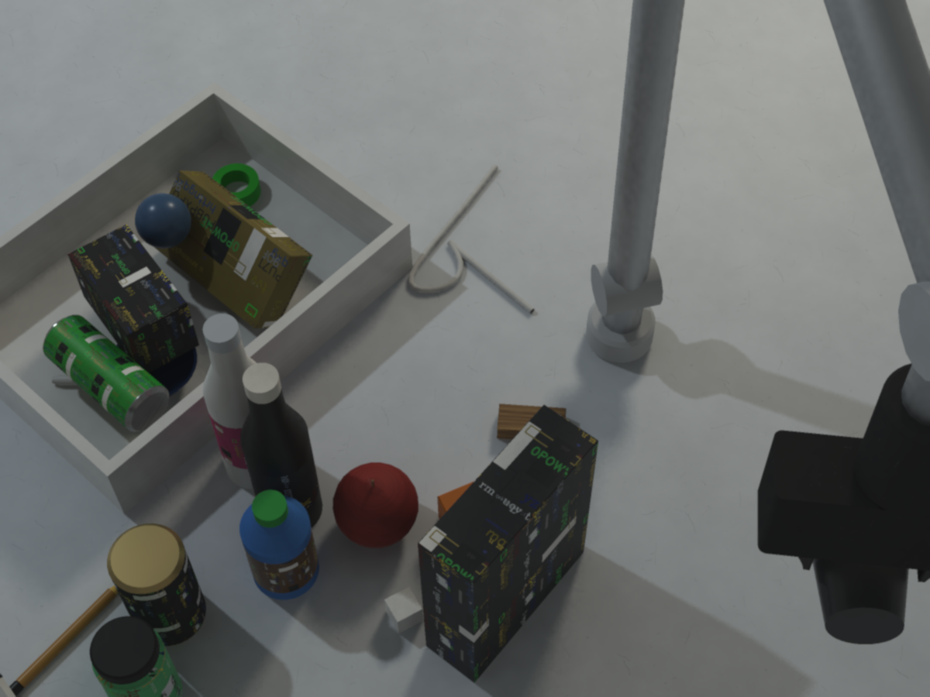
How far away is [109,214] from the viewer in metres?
1.567

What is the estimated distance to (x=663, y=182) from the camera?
5.256 ft

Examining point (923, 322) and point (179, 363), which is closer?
point (923, 322)

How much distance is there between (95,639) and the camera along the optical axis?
1185 millimetres

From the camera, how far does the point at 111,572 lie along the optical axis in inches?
47.68

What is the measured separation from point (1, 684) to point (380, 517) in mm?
375

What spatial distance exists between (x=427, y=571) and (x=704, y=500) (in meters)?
0.344

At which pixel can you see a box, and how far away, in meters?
[134,299], 1.395 meters

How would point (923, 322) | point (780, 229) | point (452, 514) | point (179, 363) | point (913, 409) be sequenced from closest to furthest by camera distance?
point (923, 322) < point (913, 409) < point (452, 514) < point (179, 363) < point (780, 229)

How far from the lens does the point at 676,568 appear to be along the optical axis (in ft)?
4.393

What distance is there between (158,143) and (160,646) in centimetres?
59.9

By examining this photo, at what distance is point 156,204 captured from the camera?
145.1 cm

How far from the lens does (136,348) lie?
1.392 m

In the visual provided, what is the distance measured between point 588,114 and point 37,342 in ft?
2.185

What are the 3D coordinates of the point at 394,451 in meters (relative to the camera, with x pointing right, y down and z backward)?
(-0.069, 0.101, -1.413)

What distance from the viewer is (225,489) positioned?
1391 mm

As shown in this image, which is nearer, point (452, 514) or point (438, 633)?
point (452, 514)

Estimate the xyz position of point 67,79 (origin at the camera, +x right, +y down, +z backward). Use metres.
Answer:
(-0.470, -0.319, -1.700)
